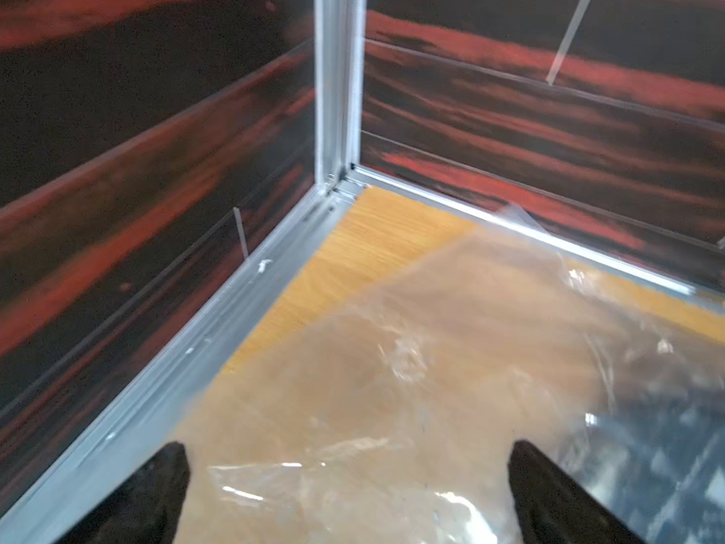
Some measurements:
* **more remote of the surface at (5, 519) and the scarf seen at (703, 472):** the scarf seen at (703, 472)
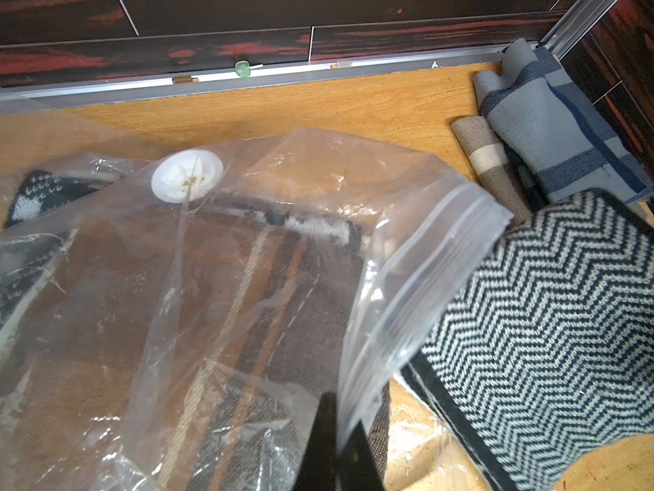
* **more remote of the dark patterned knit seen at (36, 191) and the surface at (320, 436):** the dark patterned knit seen at (36, 191)
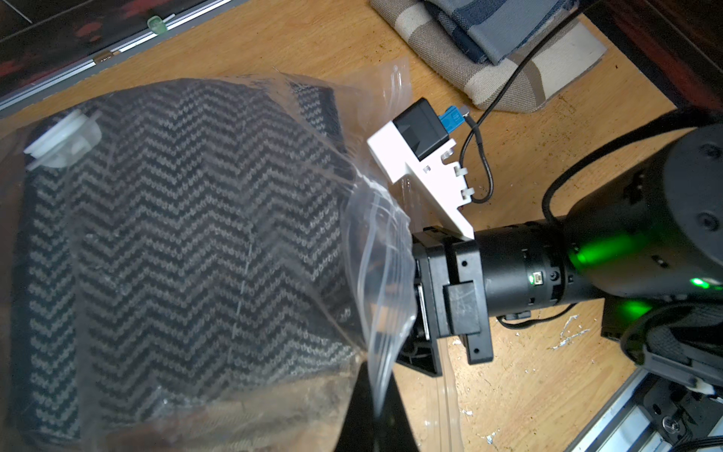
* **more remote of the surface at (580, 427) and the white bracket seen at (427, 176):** the surface at (580, 427)
